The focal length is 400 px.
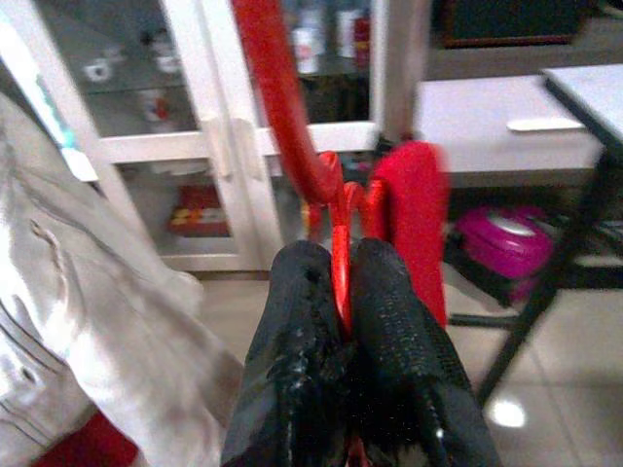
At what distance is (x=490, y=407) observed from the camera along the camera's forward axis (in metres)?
0.860

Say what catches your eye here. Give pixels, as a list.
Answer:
- red hanger (335,229)

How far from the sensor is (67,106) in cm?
80.8

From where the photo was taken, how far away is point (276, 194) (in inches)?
37.49

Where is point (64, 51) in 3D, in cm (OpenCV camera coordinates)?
(-48.8, -34.9, 76.8)

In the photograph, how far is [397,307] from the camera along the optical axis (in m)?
0.066

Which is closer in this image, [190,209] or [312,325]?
[312,325]

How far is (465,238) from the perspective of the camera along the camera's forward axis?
101.0cm

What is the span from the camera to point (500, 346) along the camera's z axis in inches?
24.42

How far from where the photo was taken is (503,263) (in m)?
0.935

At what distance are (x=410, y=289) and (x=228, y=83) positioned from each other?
2.525ft

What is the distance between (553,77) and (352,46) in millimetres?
465

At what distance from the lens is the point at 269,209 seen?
0.952 meters

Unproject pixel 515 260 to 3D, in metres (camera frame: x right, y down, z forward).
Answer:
(0.469, 0.073, 0.917)

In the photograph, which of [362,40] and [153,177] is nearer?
[362,40]

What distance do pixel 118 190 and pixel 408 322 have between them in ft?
3.313

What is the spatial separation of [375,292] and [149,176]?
1.083m

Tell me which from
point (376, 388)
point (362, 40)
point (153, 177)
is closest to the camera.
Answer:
point (376, 388)
